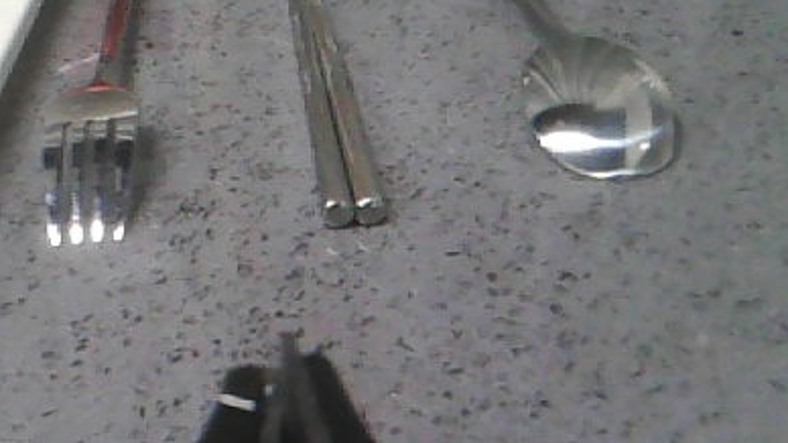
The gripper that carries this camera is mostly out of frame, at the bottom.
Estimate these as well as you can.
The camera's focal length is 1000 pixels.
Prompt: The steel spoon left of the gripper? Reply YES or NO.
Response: NO.

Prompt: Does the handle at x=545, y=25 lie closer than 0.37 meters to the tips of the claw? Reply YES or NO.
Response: YES.

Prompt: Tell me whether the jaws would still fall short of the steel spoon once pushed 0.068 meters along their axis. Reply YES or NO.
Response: YES.

